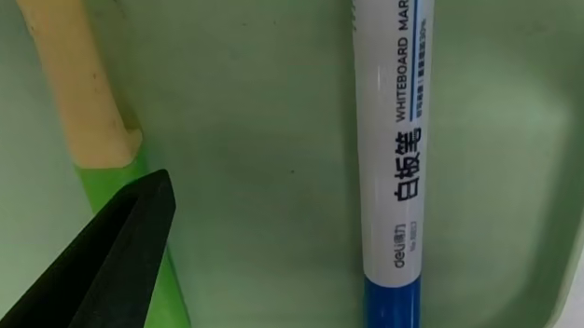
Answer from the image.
[request] For my depth test, please say which of the spot at pixel (x=422, y=129) and the spot at pixel (x=257, y=218) is the farther object.
[reply] The spot at pixel (x=257, y=218)
